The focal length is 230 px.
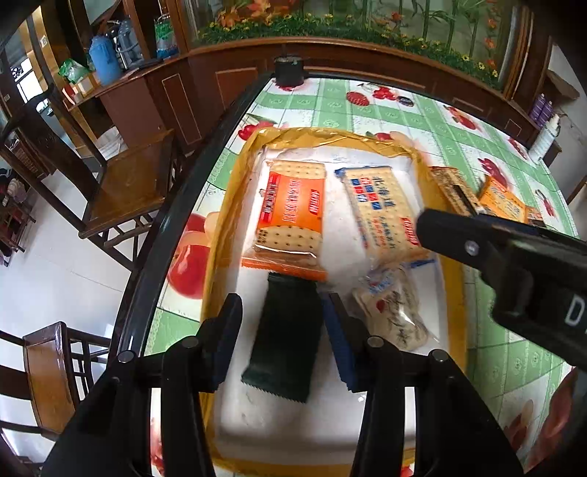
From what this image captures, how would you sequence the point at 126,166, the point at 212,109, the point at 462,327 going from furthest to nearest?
the point at 212,109 > the point at 126,166 > the point at 462,327

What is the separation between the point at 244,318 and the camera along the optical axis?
6.59 inches

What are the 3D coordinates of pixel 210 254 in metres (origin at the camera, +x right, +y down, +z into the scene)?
(-0.048, 0.009, 0.145)

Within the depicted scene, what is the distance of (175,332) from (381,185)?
0.743 ft

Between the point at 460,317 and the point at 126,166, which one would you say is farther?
the point at 126,166

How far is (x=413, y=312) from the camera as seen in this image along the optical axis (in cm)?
12.9

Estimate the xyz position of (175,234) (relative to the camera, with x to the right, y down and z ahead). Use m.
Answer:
(-0.099, -0.006, 0.195)

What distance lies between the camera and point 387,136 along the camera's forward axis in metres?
0.274

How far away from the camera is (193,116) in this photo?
1108 mm

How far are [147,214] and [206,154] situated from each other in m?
0.569

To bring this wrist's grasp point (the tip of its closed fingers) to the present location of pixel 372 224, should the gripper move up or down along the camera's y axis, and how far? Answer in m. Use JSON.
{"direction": "up", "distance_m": 0.049}

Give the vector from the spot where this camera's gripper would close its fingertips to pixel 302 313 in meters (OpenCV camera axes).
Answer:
(0.015, 0.021, 0.037)

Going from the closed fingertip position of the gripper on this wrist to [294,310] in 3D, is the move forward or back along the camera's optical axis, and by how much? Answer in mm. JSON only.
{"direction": "forward", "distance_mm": 38}

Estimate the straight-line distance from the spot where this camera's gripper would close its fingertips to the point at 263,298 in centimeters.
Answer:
4.8

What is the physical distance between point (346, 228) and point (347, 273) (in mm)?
43

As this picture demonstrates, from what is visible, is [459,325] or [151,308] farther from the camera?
[151,308]

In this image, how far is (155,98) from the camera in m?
0.879

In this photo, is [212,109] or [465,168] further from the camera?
[212,109]

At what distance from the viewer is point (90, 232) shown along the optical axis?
1.865 ft

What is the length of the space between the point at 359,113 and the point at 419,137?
103 mm

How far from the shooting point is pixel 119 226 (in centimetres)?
66.7

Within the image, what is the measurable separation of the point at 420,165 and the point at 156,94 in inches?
49.42

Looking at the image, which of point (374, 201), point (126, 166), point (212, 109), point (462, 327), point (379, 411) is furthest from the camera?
point (212, 109)

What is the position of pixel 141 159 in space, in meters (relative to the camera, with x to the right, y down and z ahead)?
(-0.548, -0.317, 0.715)

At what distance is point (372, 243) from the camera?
172mm

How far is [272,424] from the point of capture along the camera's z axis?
12.6cm

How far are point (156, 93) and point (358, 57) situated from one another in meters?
1.013
